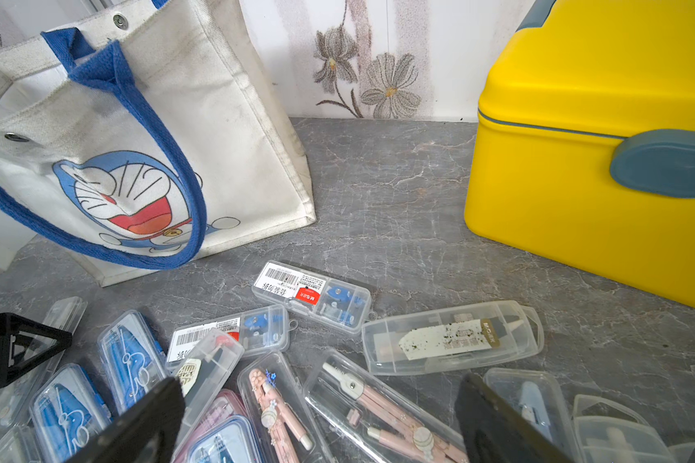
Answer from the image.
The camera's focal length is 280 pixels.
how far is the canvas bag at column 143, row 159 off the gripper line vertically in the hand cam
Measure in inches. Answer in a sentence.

Shift 1.6 inches up to line up.

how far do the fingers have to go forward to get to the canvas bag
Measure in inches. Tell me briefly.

About 6.6 inches along the axis.

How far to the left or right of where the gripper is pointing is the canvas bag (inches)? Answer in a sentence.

I'd say 5.6 inches to the left.

